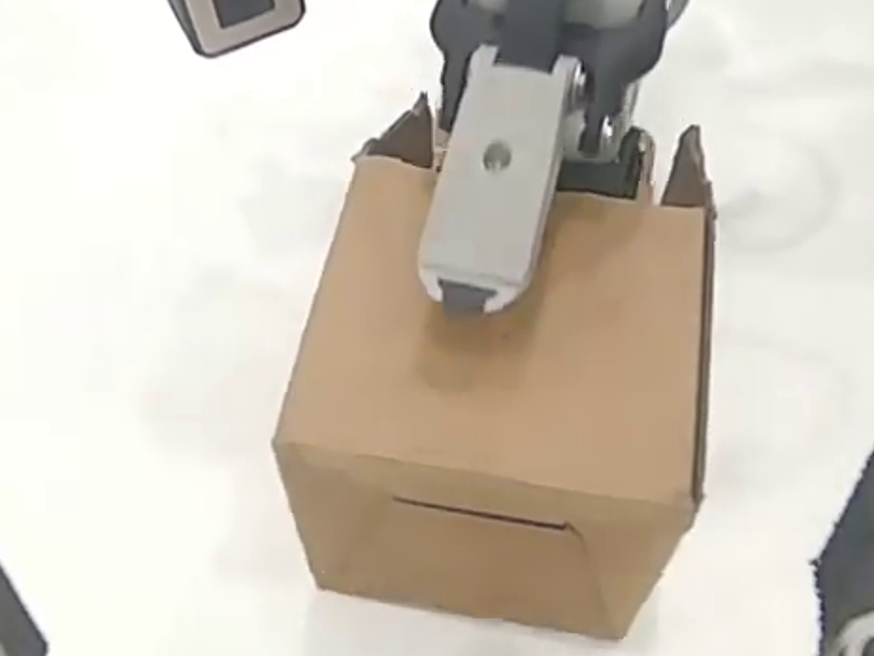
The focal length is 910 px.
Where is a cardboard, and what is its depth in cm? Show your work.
Location: (511, 462)
Edges: (300, 349), (706, 389)
Span in the image = √((706 − 300)² + (389 − 349)²) = 408 px
Physical span ≈ 8.3 cm
Distance = focal length × physical span / span in the image = 910 × 8.3 / 408 = 18.5 cm
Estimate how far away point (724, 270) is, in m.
0.314
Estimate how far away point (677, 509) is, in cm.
17.1
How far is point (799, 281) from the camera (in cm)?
31.1
